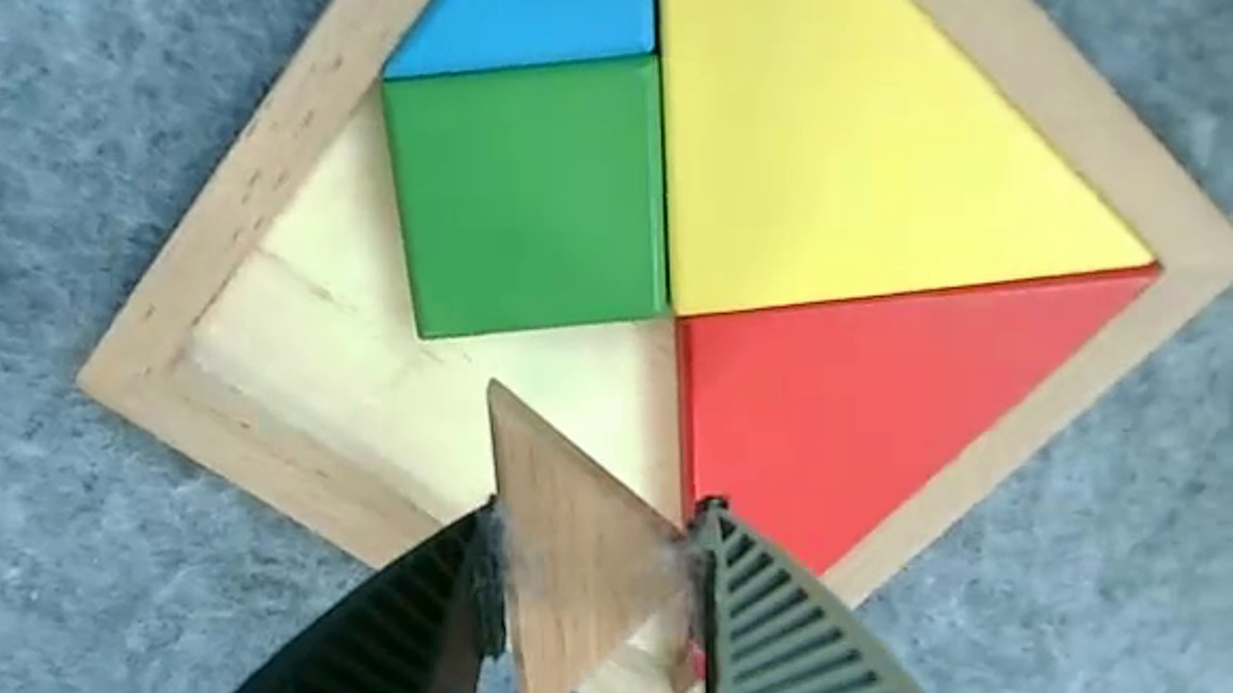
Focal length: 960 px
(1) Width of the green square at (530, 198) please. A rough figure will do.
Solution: about 3 cm
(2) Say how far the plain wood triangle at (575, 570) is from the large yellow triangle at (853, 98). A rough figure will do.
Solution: about 7 cm
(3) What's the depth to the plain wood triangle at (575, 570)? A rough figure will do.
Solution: about 12 cm
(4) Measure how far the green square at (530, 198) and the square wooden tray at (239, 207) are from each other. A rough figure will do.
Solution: about 4 cm
